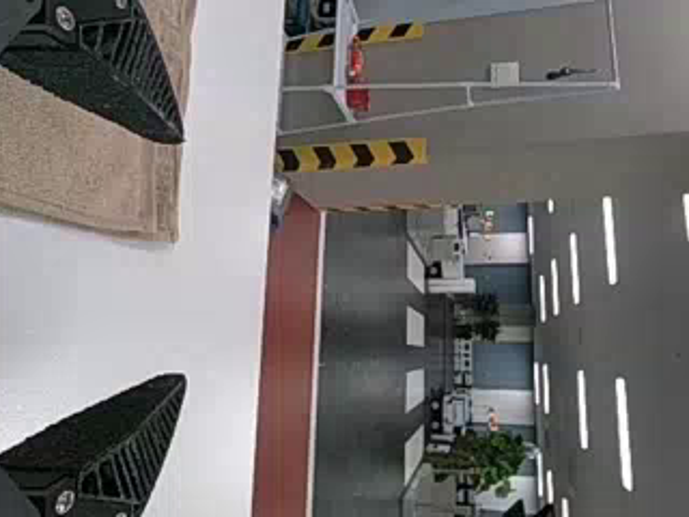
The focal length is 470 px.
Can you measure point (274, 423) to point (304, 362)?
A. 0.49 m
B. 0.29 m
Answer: A
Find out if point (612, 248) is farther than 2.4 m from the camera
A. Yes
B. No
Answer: A
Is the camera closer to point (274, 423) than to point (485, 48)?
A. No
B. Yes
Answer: A
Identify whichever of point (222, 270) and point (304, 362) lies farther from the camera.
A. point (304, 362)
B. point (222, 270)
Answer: A
